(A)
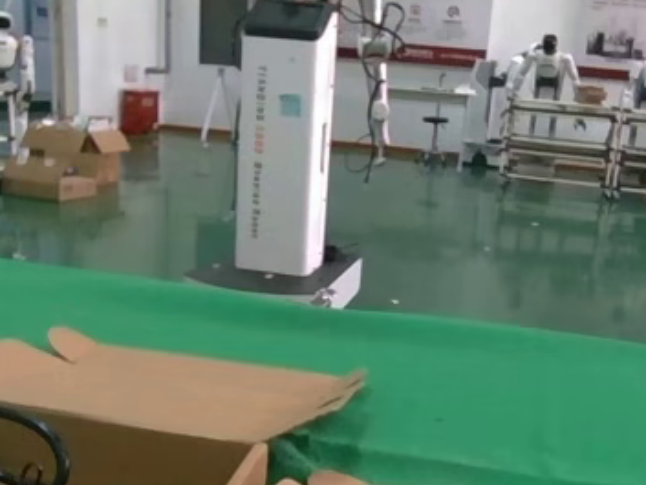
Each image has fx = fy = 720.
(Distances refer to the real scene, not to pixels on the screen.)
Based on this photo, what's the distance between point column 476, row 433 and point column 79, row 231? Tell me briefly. Roughly 4.00 meters in a straight line.
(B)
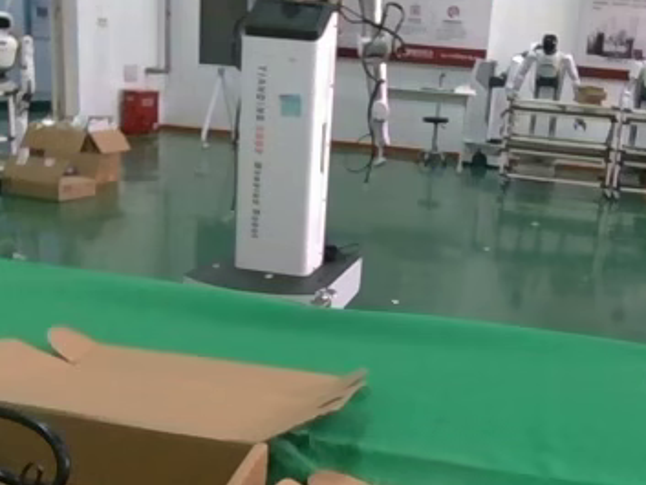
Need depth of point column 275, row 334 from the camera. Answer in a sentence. Point column 275, row 334 sits about 0.77 meters away.
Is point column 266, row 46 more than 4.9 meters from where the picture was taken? no
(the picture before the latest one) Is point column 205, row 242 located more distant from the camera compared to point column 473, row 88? no
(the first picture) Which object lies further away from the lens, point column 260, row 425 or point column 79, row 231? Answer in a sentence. Point column 79, row 231 is further away.
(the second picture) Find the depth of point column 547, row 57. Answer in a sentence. The depth is 5.95 meters.
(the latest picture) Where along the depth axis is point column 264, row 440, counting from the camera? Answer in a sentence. It's 0.46 meters away.
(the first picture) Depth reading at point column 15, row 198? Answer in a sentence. It's roughly 4.96 meters from the lens.
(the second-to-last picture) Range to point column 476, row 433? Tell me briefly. Roughly 0.57 meters.
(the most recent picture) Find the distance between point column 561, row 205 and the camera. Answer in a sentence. Its depth is about 5.31 meters.
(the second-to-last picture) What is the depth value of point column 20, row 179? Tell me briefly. 5.04 meters, roughly.
